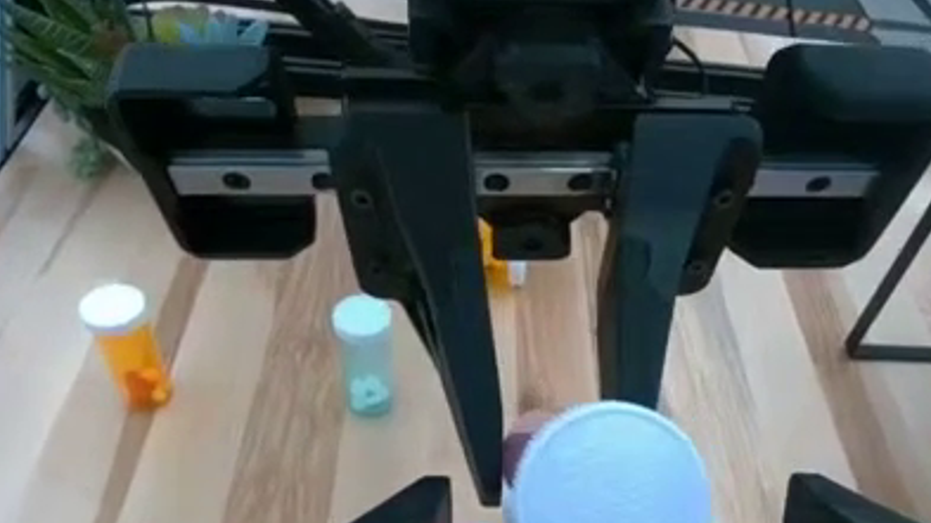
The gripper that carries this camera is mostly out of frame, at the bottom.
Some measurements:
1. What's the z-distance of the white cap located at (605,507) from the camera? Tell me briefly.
That's 10 cm.
